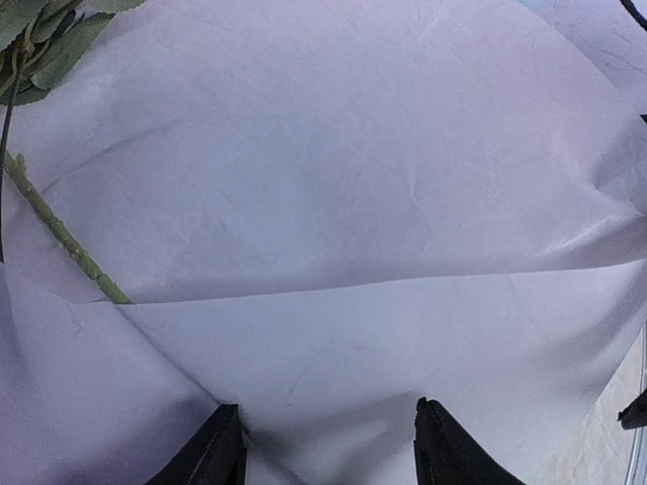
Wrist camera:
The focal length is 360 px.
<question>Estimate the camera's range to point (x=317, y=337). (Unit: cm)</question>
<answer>About 11.6 cm.</answer>
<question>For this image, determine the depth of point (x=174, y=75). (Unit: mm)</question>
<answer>140 mm from the camera.</answer>
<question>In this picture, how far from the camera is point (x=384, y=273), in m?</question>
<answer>About 0.139 m from the camera.</answer>
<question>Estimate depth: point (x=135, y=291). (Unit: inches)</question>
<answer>It's about 3.9 in away.</answer>
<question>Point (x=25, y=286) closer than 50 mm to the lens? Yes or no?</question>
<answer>No</answer>
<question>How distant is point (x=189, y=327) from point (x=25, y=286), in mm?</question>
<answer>roughly 56 mm</answer>
